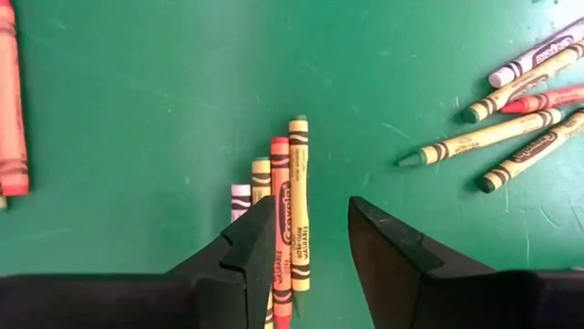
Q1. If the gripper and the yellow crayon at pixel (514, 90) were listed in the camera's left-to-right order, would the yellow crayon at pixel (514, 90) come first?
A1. No.

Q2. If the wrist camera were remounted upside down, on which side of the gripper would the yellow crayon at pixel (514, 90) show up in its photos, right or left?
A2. Left.

